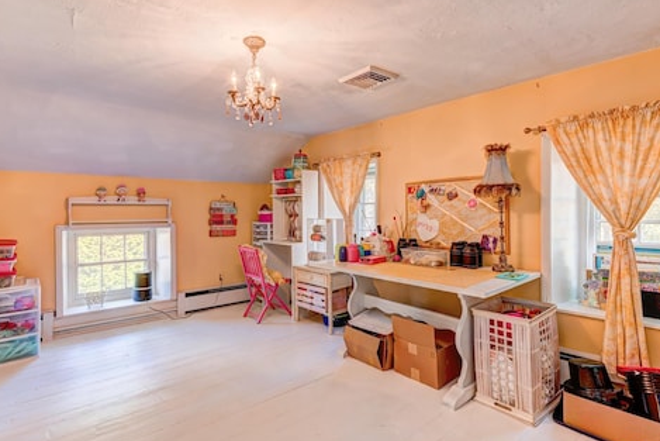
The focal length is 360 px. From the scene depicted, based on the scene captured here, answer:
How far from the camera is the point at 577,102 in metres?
2.51

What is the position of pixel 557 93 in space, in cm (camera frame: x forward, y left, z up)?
(259, -156, 88)

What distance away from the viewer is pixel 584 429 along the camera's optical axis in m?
2.05

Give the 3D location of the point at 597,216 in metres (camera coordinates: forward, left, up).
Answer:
(2.77, -1.95, 0.03)

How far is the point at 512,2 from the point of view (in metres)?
1.70

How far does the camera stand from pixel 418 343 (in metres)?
2.63

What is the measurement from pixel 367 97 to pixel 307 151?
1677mm

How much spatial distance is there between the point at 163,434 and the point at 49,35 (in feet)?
7.33

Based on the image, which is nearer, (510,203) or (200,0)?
(200,0)

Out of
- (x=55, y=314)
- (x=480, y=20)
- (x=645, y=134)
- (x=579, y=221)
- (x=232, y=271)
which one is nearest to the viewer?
(x=480, y=20)

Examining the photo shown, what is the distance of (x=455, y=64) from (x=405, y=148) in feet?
3.76

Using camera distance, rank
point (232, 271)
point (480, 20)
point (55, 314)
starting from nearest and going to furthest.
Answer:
point (480, 20), point (55, 314), point (232, 271)

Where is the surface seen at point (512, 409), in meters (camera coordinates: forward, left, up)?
(2.24, -1.08, -1.13)

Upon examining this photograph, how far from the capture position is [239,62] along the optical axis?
2.23m

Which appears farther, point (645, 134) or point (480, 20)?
point (645, 134)

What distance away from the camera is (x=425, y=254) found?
3109 millimetres

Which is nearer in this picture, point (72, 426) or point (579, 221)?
point (72, 426)

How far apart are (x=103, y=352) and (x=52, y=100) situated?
2140 mm

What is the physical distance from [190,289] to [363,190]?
2.40 m

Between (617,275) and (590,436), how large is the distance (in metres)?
0.93

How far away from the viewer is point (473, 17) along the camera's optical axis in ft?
5.98

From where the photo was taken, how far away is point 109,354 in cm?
304

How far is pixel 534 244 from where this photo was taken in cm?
273
